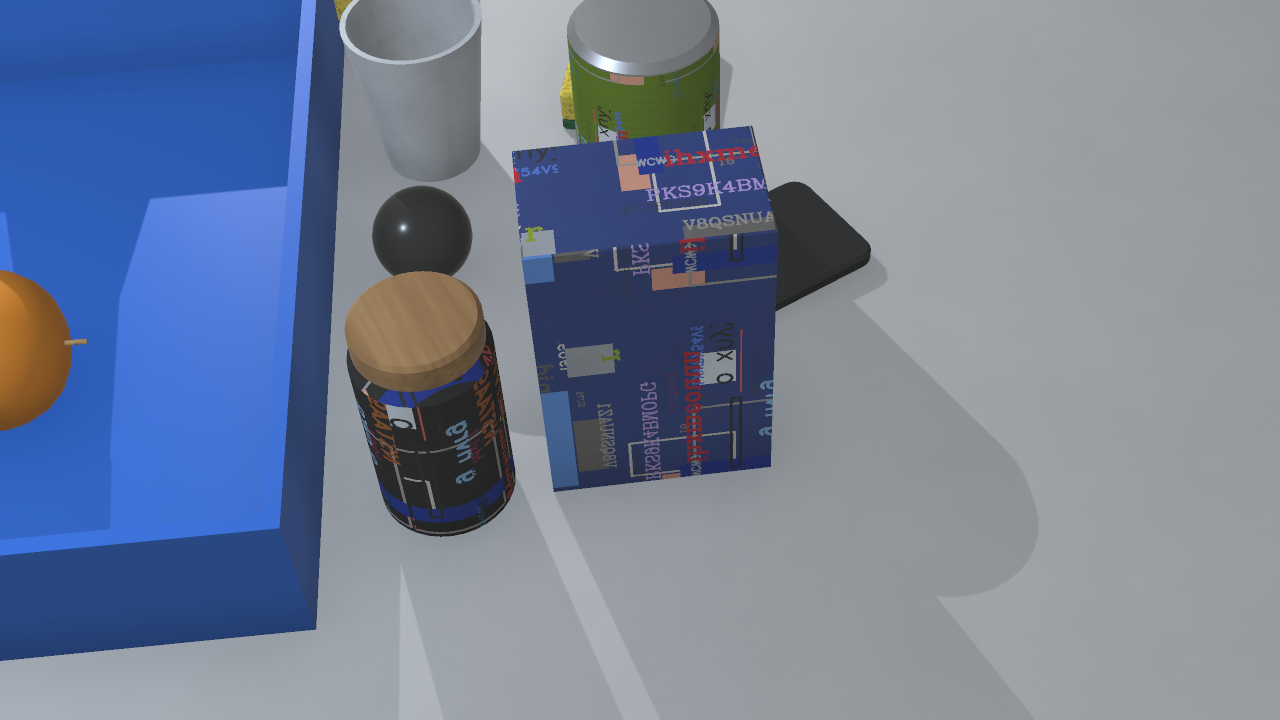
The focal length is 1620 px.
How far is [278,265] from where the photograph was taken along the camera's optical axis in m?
0.83

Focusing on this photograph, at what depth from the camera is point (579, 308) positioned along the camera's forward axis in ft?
2.11

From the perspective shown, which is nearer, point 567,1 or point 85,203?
point 85,203

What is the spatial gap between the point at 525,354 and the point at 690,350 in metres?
0.14

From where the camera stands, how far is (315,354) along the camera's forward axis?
0.75 meters

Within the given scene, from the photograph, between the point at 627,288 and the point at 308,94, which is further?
the point at 308,94

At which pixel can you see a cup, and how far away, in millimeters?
(423, 91), 817 millimeters

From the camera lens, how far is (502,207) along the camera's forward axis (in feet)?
2.82

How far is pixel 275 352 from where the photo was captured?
69.6 centimetres

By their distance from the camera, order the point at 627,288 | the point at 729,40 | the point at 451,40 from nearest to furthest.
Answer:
the point at 627,288
the point at 451,40
the point at 729,40

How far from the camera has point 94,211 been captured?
2.838 ft

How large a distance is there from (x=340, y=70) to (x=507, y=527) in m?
0.34

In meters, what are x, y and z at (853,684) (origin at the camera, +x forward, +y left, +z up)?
(0.663, -0.088, -0.133)

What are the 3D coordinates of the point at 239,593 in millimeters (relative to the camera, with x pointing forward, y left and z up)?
(665, 165, -96)

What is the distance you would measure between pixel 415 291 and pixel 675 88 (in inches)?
7.27

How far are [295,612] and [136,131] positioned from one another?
35.4 cm

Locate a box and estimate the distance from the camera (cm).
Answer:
(650, 304), 64.7 cm

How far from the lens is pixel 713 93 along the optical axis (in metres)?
0.80

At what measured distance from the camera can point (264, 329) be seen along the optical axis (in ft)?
2.63
